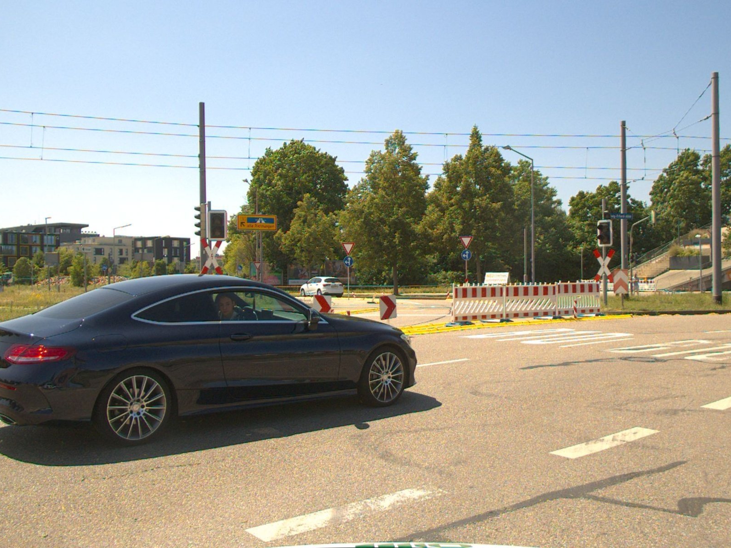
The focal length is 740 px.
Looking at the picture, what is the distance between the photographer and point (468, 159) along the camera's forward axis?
56.2 meters

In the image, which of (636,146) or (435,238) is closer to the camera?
(636,146)

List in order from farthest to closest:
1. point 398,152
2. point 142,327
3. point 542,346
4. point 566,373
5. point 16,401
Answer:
point 398,152 > point 542,346 > point 566,373 > point 142,327 > point 16,401

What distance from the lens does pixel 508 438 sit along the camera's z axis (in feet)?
21.9

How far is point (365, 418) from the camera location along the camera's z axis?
7.56 metres

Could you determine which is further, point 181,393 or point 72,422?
point 181,393

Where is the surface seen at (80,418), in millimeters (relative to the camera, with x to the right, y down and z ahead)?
(-2341, 1136, 6093)

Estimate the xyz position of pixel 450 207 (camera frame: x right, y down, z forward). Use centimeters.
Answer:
(655, -489, 5688)

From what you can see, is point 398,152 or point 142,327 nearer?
point 142,327

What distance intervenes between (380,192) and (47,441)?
54468mm

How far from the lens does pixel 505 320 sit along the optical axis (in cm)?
1993

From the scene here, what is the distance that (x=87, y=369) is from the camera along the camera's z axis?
19.8ft

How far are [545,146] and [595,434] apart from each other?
28.4 meters

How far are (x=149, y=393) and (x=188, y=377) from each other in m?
0.38

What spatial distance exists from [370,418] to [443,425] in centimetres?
80

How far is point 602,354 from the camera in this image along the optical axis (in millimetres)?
12976

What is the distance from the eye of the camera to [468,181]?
55.4 m

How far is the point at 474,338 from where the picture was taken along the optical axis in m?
15.9

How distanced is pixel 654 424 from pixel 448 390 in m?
2.63

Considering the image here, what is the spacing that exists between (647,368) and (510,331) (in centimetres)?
642

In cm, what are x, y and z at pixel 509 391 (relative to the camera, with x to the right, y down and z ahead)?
(177, 137, 904)

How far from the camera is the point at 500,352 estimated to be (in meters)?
13.2

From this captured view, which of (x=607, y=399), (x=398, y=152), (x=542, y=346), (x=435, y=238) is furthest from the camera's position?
(x=398, y=152)
